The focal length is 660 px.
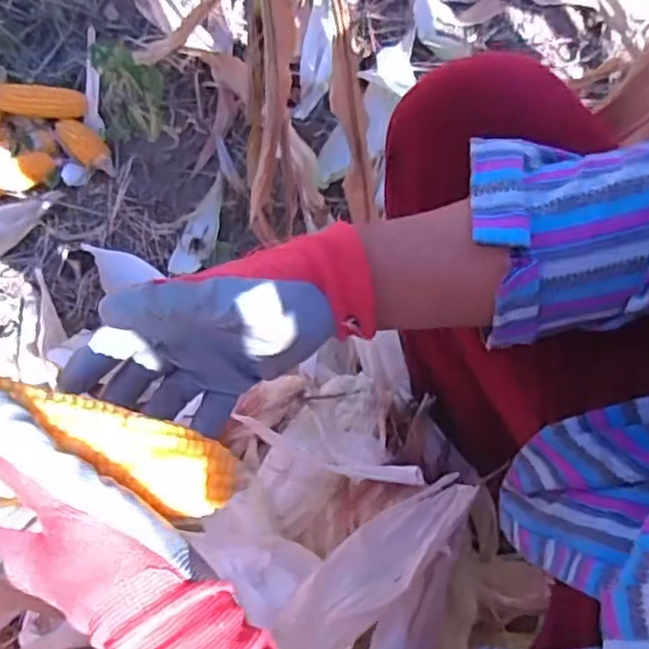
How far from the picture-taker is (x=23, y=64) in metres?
0.970

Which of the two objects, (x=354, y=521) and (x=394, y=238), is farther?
(x=354, y=521)

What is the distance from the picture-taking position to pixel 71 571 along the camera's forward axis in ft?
0.799

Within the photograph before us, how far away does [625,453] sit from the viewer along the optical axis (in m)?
0.401

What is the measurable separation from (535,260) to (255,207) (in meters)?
0.423

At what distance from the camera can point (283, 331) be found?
1.171 ft

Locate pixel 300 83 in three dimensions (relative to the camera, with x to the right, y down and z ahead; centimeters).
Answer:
(-3.7, -34.0, 93.9)

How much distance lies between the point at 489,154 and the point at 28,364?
593 millimetres

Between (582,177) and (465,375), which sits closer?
(582,177)

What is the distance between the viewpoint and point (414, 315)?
386 mm

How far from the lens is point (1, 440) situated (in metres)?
0.240

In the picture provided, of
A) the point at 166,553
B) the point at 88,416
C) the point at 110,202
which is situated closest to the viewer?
the point at 166,553

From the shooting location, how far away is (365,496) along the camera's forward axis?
21.45 inches

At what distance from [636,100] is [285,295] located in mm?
262

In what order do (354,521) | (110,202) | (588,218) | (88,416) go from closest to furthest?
(88,416)
(588,218)
(354,521)
(110,202)

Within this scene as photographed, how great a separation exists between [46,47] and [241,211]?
0.439 m

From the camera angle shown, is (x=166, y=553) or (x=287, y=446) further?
(x=287, y=446)

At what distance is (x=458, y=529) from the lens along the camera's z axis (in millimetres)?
523

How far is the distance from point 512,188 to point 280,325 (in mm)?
146

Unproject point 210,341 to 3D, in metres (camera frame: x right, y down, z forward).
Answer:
(-0.066, 0.010, 0.369)

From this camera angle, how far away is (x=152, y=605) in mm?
244

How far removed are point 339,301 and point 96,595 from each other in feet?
0.634

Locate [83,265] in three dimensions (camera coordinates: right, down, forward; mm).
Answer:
(-324, -78, 856)
